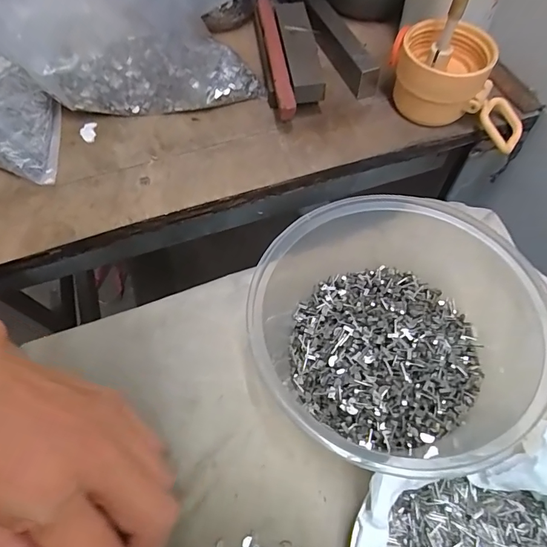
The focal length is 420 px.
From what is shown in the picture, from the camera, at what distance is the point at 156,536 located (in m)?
0.173

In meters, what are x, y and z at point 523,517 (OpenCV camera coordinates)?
(0.125, 0.122, 0.212)

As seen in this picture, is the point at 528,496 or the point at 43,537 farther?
the point at 528,496

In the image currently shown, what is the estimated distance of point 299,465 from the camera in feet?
0.767

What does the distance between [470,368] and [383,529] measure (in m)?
0.095

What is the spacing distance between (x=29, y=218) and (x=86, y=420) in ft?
0.569

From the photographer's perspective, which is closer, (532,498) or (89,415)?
(89,415)

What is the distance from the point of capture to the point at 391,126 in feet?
1.076

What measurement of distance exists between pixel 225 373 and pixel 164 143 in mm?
183

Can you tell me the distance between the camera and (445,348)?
0.767ft

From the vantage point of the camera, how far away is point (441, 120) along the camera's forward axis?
1.035ft

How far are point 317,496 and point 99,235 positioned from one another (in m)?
0.209

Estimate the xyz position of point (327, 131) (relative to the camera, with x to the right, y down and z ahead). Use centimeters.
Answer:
(4.2, -11.0, 32.8)

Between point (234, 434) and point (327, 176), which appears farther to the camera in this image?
point (327, 176)

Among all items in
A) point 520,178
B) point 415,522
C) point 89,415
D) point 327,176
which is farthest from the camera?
point 520,178

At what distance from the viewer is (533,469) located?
19.6cm

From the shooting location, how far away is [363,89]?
1.099ft

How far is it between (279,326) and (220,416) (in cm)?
6.3

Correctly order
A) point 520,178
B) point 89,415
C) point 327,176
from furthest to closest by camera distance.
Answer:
point 520,178 > point 327,176 > point 89,415

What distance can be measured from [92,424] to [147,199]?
167 millimetres

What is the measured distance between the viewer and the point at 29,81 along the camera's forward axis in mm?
338

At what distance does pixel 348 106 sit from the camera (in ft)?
1.106

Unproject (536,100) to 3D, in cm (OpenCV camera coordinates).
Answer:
(20.3, -13.3, 32.7)
